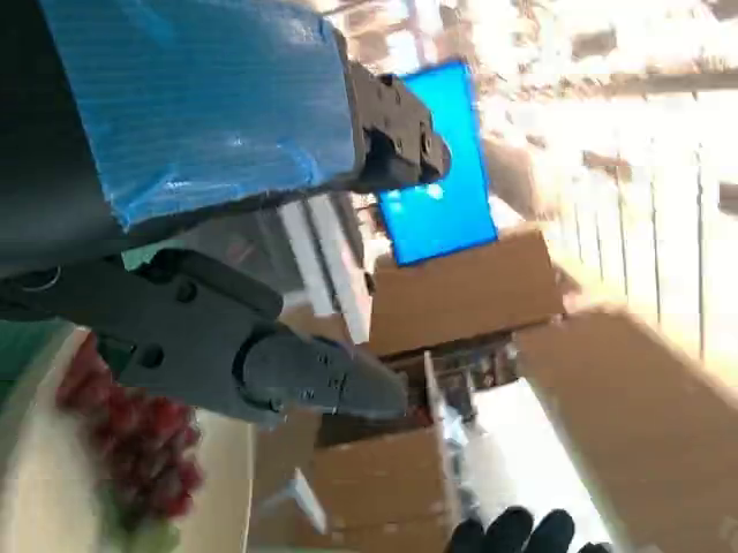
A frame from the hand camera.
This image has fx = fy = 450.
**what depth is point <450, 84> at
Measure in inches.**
About 51.7 inches

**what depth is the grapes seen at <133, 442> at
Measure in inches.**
About 12.7 inches

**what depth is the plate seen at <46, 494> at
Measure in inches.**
About 10.6 inches

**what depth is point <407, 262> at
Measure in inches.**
About 60.9 inches

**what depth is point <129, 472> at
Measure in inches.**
About 12.6 inches

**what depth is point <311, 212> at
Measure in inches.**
About 50.7 inches

